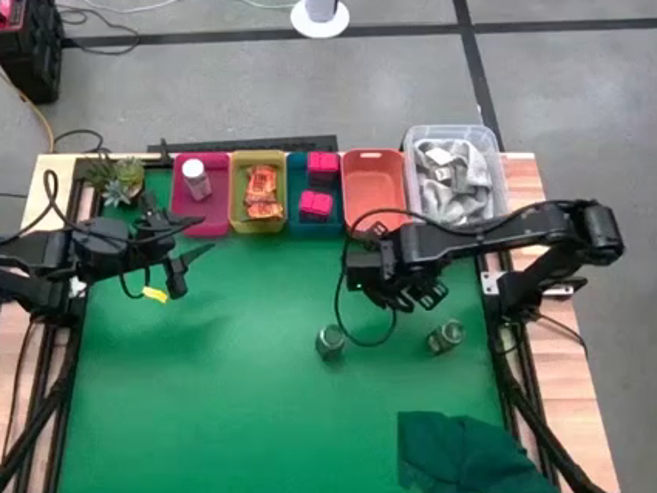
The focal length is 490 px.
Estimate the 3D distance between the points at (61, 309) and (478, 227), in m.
0.74
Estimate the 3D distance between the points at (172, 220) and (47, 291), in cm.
29.4
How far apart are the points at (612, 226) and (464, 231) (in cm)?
19.5
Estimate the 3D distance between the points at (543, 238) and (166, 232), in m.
0.53
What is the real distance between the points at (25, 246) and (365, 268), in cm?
51.8
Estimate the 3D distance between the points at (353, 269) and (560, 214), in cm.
29.9
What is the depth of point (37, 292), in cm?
89.1
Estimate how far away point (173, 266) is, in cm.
79.1
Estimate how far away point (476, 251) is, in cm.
70.0
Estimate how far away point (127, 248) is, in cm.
77.0
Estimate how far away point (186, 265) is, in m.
0.79
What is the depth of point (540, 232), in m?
0.66
